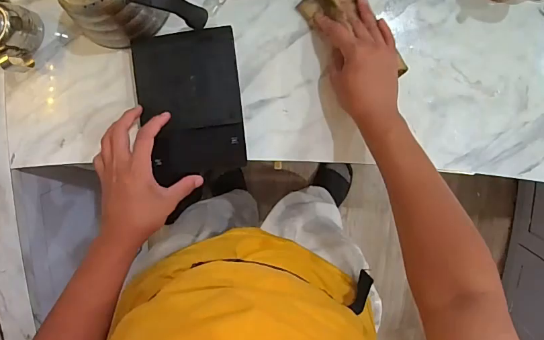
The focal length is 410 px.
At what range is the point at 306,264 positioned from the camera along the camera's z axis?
1.626 ft

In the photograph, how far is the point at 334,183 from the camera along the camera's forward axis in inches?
54.48

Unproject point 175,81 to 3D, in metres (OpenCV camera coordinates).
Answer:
(-0.116, -0.114, 0.503)

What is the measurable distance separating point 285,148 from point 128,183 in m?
0.207

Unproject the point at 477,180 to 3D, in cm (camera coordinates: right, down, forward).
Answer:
(76.6, 0.4, 140.8)

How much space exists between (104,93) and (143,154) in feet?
0.442

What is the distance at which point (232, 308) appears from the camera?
320 millimetres

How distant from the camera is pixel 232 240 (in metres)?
0.512

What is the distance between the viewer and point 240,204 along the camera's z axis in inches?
47.03

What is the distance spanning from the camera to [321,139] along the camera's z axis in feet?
1.797

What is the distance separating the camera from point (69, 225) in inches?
29.48

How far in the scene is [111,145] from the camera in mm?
471

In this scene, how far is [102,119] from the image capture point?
0.534m

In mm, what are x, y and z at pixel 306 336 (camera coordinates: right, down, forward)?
(30, 130, 310)
